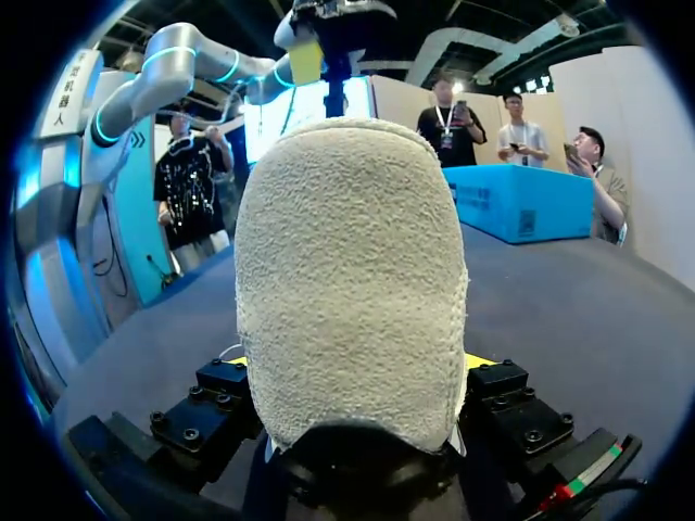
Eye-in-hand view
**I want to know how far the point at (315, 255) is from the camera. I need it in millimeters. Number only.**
53

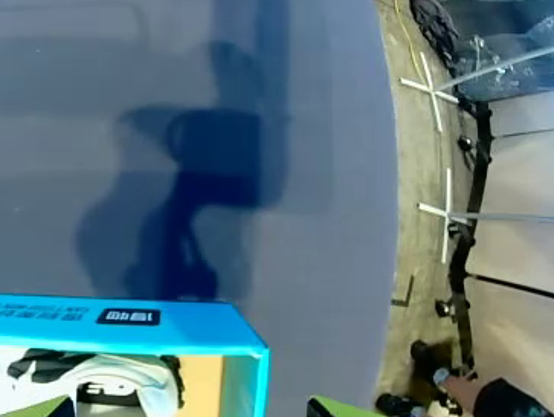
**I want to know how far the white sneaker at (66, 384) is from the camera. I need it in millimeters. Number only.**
206

